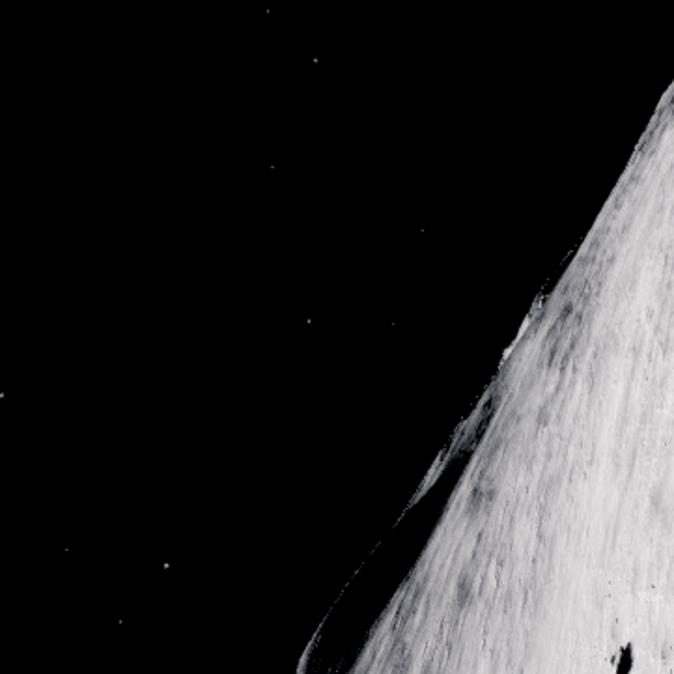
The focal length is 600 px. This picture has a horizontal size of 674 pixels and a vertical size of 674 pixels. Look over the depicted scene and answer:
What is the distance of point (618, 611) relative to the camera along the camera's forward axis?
27.4 feet

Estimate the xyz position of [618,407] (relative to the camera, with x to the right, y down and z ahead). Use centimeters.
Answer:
(745, 187, 1473)

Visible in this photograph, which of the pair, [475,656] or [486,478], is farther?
[486,478]

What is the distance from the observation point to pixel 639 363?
546 inches

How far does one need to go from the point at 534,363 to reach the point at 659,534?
170 feet

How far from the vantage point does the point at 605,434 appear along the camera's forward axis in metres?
15.3

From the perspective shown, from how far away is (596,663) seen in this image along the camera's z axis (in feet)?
28.8

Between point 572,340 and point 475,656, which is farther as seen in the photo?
point 572,340

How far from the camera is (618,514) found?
1048 cm

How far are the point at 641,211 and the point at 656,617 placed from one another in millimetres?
29404

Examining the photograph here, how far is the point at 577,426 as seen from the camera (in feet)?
69.8

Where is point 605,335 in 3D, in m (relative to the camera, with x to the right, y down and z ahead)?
(11.10, -0.02, 23.51)

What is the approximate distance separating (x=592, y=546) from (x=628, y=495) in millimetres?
2383

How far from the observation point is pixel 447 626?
34.0 m

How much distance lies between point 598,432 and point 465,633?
16778mm

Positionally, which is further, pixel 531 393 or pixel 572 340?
pixel 531 393

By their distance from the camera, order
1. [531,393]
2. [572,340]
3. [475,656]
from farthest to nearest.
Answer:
[531,393], [572,340], [475,656]

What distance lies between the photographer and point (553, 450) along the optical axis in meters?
25.0

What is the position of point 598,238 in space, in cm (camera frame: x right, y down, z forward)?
(2734, -987, 6109)

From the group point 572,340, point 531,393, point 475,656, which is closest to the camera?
point 475,656

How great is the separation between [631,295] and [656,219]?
4.02m

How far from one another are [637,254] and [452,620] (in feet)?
75.2

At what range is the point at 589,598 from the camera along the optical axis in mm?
10784
